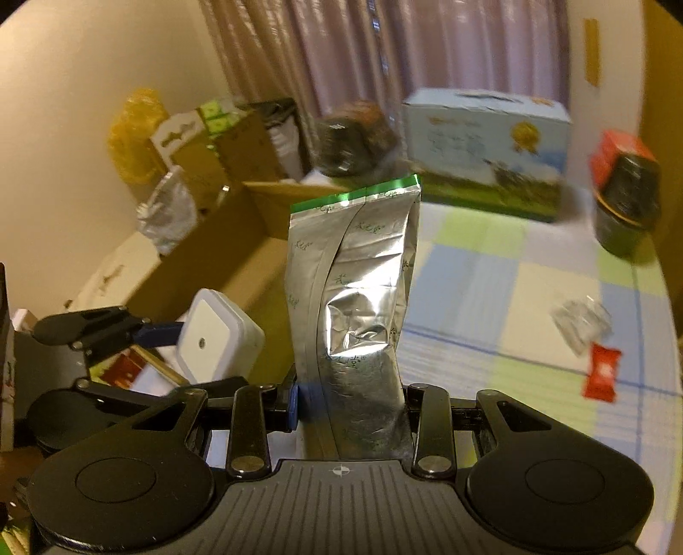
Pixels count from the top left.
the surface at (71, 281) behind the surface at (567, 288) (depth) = 828 millimetres
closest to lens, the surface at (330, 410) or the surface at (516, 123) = the surface at (330, 410)
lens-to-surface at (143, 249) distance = 1302 millimetres
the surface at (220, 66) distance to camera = 1490 millimetres
